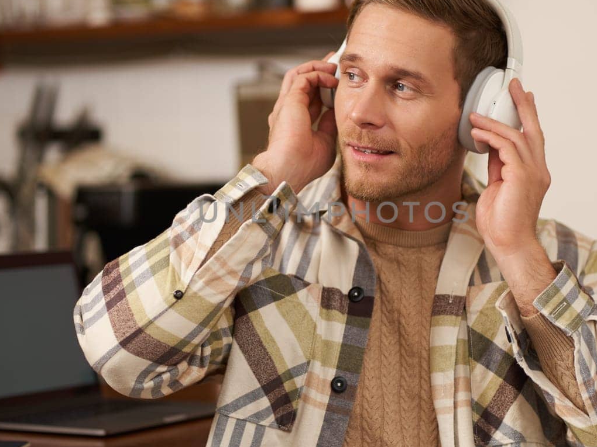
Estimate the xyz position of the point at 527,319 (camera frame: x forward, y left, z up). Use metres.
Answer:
(1.24, -0.28, -0.12)

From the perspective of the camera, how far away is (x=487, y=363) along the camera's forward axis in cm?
134

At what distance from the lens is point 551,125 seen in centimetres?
216

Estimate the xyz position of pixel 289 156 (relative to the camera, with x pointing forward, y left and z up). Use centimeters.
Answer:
(136, 1, 9)

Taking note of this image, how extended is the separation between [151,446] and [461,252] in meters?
0.49

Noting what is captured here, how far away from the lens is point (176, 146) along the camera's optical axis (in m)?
3.59

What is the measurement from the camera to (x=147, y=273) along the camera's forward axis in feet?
4.24

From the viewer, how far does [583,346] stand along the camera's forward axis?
47.5 inches

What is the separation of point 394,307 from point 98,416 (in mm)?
462

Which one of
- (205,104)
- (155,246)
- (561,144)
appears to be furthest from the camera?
(205,104)

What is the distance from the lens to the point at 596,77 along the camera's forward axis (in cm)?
206

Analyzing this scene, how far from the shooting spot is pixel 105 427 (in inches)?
56.2

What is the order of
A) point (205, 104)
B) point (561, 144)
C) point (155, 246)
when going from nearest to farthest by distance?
point (155, 246) < point (561, 144) < point (205, 104)

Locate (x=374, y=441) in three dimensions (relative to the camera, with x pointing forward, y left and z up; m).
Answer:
(1.34, -0.10, -0.28)

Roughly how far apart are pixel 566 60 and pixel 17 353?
124 centimetres

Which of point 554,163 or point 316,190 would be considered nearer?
point 316,190

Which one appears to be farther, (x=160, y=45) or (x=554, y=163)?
(x=160, y=45)

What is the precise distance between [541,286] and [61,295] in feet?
2.58

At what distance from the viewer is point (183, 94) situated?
11.7ft

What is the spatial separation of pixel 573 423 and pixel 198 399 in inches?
29.1

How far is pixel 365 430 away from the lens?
1340 millimetres

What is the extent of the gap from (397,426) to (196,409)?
394 millimetres

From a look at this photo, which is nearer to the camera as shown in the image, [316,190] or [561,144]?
[316,190]
